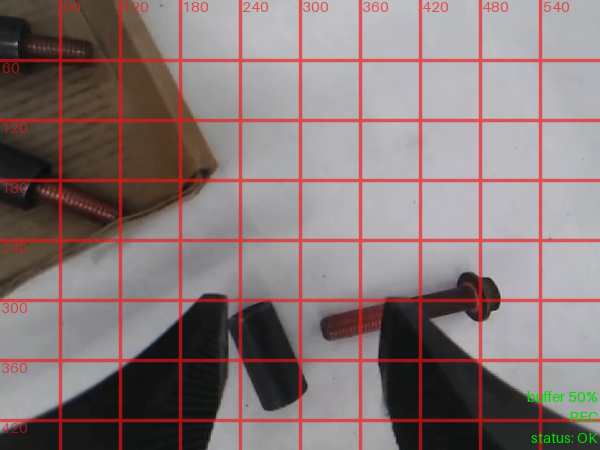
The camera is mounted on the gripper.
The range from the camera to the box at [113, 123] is 6.7 inches.
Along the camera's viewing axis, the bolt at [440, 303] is 7.3 inches out.
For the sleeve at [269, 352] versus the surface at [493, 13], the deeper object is the surface at [493, 13].
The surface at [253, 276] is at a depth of 7.0 inches.
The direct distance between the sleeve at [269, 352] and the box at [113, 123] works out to 3.9 inches.
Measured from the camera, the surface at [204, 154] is 5.5 inches away.
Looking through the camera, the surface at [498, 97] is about 8.8 inches away.
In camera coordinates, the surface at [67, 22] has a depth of 6.7 inches.
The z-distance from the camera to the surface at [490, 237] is 8.3 inches.
